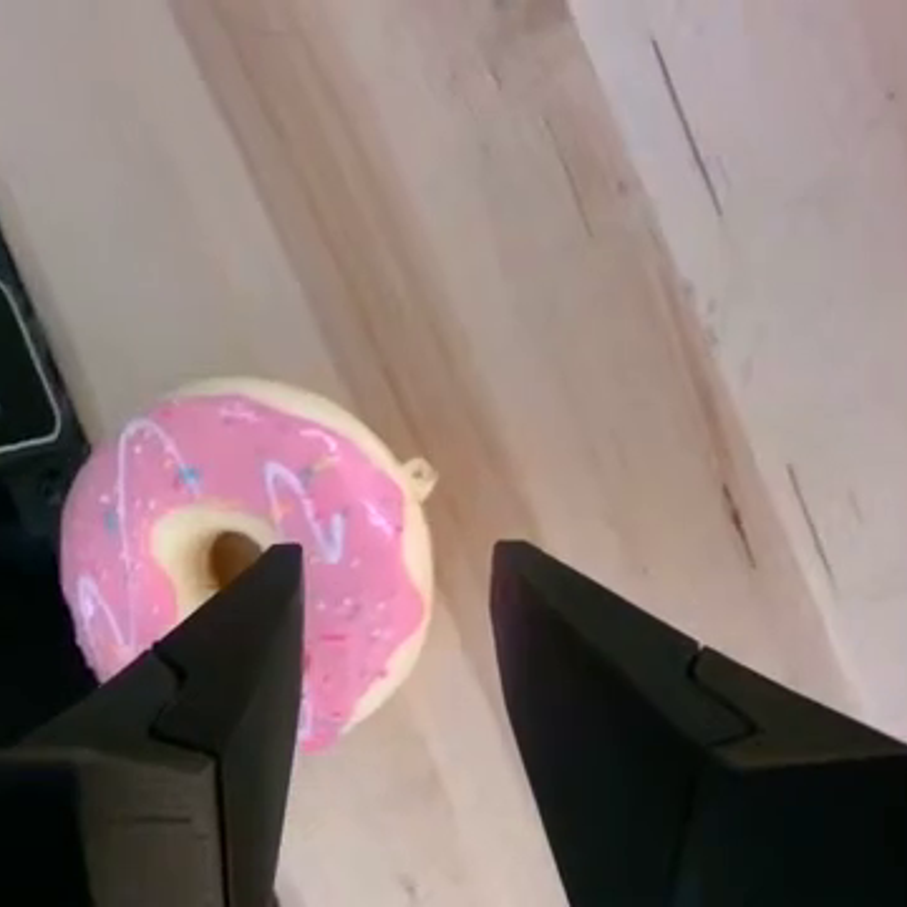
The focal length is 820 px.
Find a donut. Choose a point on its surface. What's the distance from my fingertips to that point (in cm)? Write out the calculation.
Where the fingertips would meet: pixel (417, 587), depth ≈ 10.9 cm
Donut: pixel (248, 467), depth ≈ 15.9 cm
Forward = object depth - fingertip depth = 15.9 - 10.9 = 5.0 cm
Right of the fingertips ≈ -2.8 cm
Down from the fingertips ≈ -1.5 cm
Distance = √(forward² + right² + down²) = √(5.0² + (-2.8)² + (-1.5)²) = 5.9 cm
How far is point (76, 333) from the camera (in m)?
0.201
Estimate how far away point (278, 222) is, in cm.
18.3
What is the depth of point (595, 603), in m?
0.085
